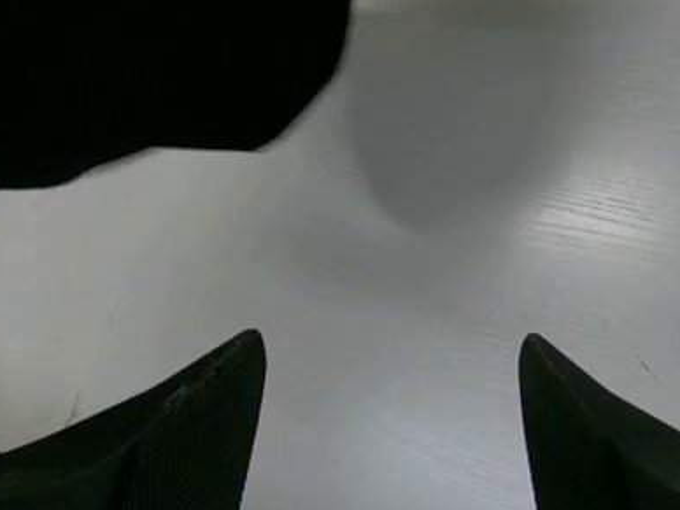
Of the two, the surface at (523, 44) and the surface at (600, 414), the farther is the surface at (523, 44).
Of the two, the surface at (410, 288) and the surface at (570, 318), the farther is the surface at (410, 288).
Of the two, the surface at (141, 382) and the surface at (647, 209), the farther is the surface at (141, 382).
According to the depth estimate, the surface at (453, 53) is 41 cm from the camera.
